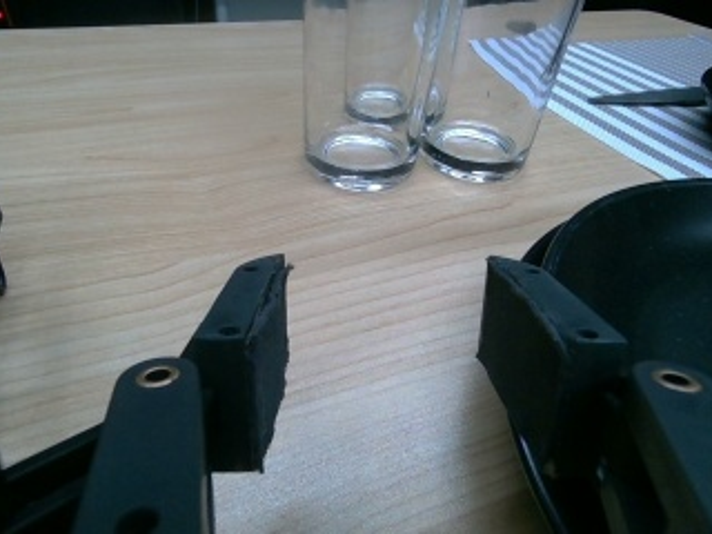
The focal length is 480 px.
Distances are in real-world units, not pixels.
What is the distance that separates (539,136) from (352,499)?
25.3 centimetres

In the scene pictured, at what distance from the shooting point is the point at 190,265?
184mm

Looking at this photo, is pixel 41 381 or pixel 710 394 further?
pixel 41 381

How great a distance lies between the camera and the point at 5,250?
0.181 metres

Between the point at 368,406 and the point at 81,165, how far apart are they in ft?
0.616

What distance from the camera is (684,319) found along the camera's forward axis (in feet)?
0.566

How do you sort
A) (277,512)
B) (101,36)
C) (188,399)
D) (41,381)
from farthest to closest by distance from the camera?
(101,36), (41,381), (277,512), (188,399)

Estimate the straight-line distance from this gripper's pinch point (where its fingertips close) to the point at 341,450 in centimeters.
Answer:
4.8

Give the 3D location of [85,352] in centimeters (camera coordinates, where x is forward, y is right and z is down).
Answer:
(14.9, -8.6, 2.7)

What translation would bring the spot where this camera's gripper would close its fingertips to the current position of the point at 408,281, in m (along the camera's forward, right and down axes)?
(0.075, 0.014, -0.002)

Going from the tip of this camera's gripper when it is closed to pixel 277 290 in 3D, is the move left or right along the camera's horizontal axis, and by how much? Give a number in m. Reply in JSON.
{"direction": "left", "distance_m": 0.020}

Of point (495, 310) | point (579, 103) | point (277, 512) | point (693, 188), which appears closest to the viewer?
point (495, 310)

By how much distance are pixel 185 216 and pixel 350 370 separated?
10.5cm

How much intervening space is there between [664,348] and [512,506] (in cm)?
8.0

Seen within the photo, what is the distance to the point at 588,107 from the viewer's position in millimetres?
342

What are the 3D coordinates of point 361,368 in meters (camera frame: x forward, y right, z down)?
(0.155, 0.002, 0.033)

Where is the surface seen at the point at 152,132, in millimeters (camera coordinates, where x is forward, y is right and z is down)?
(263, -113, -75)

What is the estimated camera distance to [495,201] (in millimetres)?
238

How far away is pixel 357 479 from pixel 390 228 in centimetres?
11.4

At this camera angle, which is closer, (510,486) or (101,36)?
(510,486)

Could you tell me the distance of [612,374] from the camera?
0.236ft

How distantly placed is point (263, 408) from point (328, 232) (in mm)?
136

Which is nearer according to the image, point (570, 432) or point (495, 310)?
point (570, 432)

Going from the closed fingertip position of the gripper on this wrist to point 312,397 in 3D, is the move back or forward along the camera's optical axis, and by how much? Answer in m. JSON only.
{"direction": "forward", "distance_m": 0.032}

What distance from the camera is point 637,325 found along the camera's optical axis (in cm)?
16.7

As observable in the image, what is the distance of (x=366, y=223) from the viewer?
0.215 meters

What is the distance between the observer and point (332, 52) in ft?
0.644
